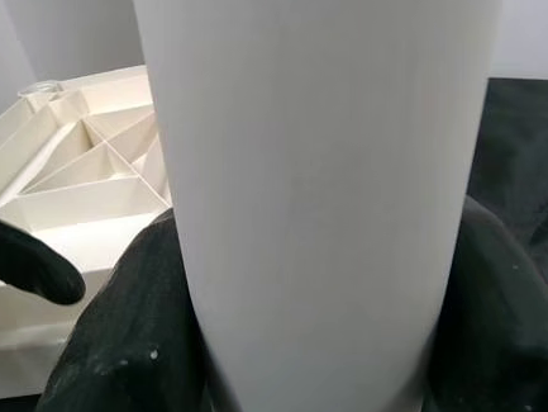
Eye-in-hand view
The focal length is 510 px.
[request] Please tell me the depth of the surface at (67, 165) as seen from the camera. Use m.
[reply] 0.460 metres
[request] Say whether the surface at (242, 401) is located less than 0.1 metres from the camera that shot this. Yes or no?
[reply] yes
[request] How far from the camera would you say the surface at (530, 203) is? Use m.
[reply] 0.407 metres
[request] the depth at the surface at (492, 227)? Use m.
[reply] 0.070 metres
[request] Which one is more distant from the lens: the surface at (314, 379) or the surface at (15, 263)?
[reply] the surface at (15, 263)
